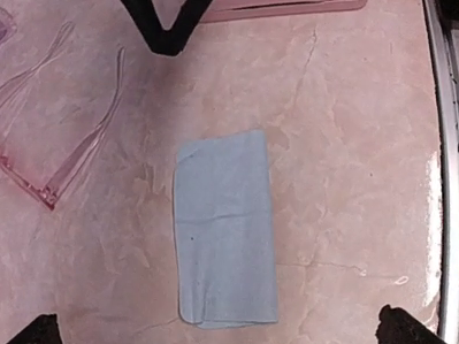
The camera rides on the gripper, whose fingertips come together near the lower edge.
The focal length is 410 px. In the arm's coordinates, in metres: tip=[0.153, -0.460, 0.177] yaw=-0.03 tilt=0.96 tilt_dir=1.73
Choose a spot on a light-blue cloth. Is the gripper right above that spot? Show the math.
Light-blue cloth: at (222, 209)
Spot straight below the gripper: (285, 330)
Error right in the image ≈ -0.040 m
Error up in the image ≈ 0.087 m
Image right, in the arm's axes = (cos(yaw), sin(yaw)) = (cos(-0.03), sin(-0.03)) = (1.000, -0.030)
Image up, in the arm's axes = (-sin(yaw), cos(yaw)) = (0.030, 1.000)
Move = error right · image right + error up · image up = -0.040 · (1.000, -0.030) + 0.087 · (0.030, 1.000) = (-0.037, 0.088) m
Goal = tip + move = (0.153, -0.460) + (-0.037, 0.088) = (0.116, -0.372) m
Distance to move = √((-0.037)² + 0.088²) = 0.095 m
Lined up (within 0.02 m)? 0.095 ≥ 0.02, so no
